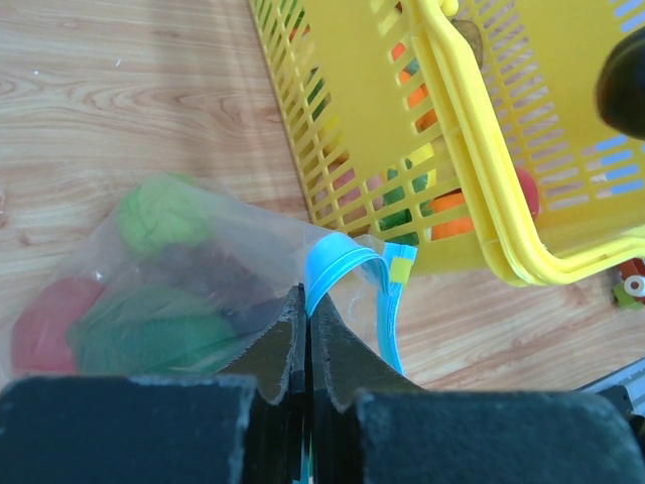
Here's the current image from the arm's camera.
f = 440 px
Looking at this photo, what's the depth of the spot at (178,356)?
around 0.288 m
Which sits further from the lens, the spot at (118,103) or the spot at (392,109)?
the spot at (118,103)
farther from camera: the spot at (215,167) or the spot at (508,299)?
the spot at (508,299)
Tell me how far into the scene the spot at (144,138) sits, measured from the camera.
around 0.370 m
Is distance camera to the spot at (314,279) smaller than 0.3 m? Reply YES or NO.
YES
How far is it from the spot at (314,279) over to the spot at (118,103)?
around 0.321 m
